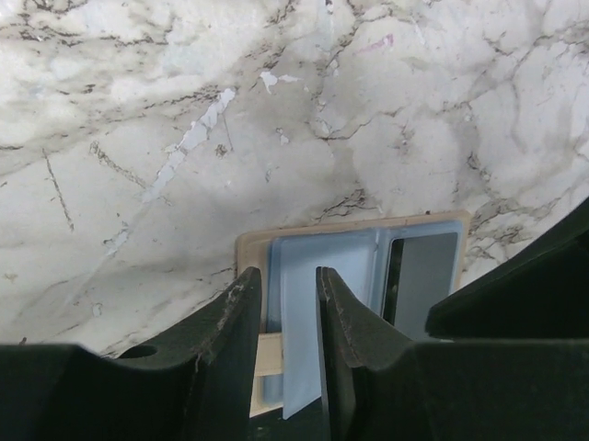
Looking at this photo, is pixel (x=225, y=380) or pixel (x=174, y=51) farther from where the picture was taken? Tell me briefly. Of pixel (x=225, y=380) and pixel (x=174, y=51), the one sitting further away is pixel (x=174, y=51).
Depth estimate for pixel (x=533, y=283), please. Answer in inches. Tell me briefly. The depth of pixel (x=533, y=283) is 5.6 in.
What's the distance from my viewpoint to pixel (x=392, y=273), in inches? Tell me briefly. Seen from the camera, pixel (x=392, y=273) lies at a depth of 9.2 in.
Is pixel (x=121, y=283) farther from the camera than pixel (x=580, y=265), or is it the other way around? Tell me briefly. Between pixel (x=121, y=283) and pixel (x=580, y=265), the one lying at greater depth is pixel (x=121, y=283).
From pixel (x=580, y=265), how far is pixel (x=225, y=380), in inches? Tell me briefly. Measured point to point, pixel (x=580, y=265) and pixel (x=225, y=380) are 5.1 in apart.
